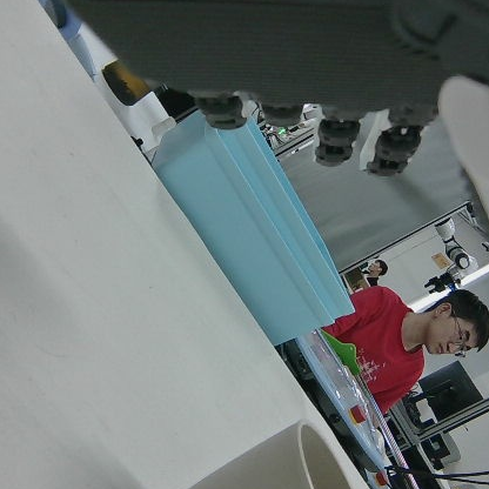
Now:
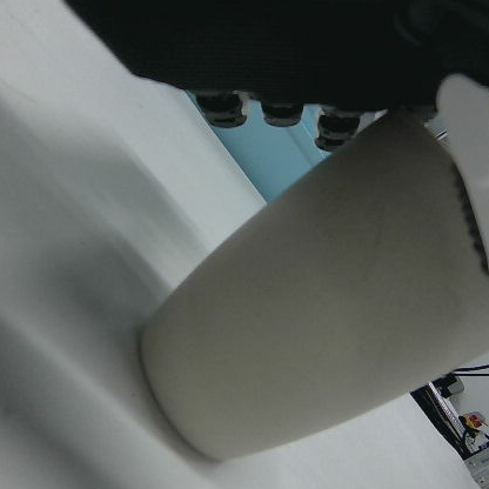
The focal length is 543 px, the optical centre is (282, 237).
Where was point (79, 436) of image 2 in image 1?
out of view
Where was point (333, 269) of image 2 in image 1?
out of view
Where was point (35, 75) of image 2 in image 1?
[71, 323]
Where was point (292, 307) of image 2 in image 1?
out of view
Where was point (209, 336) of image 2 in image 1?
out of view
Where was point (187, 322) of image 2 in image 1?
out of view
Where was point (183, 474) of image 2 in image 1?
out of view
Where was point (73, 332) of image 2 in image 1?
out of view
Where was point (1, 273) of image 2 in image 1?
out of view
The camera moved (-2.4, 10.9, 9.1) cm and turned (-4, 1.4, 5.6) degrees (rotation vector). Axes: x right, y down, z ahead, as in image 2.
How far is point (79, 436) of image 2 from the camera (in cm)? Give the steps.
Match in image 1: out of view, so can't triangulate
Depth ≈ 12.5 cm
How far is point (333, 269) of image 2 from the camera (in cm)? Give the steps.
Match in image 1: out of view, so can't triangulate
Depth ≈ 12.0 cm
